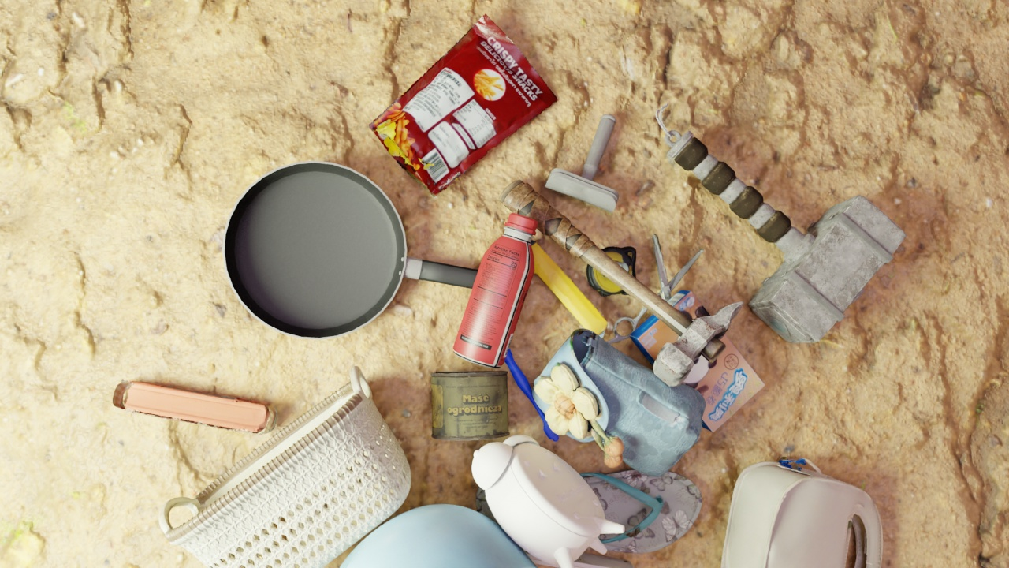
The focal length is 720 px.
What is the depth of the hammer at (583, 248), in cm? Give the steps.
Opposite edges: (501, 199), (729, 326)
Actual size parallel to the image plane ≈ 30.1 cm
Size in pixels = √((729 - 501)² + (326 - 199)²) = 261 px
Depth = focal length × actual size / size in pixels = 720 × 30.1 / 261 = 83.0 cm
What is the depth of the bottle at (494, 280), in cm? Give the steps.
Opposite edges: (524, 215), (475, 363)
Actual size parallel to the image plane ≈ 18.0 cm
Size in pixels = √((524 - 475)² + (363 - 215)²) = 156 px
Depth = focal length × actual size / size in pixels = 720 × 18.0 / 156 = 83.1 cm
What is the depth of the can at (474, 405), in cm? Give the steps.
Opposite edges: (431, 405), (507, 405)
Actual size parallel to the image plane ≈ 8.8 cm
Size in pixels = 507 - 431 = 76 px
Depth = focal length × actual size / size in pixels = 720 × 8.8 / 76 = 83.4 cm
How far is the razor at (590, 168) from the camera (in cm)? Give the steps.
Opposite edges: (608, 114), (608, 212)
Actual size parallel to the image plane ≈ 12.0 cm
Size in pixels = 212 - 114 = 98 px
Depth = focal length × actual size / size in pixels = 720 × 12.0 / 98 = 88.2 cm
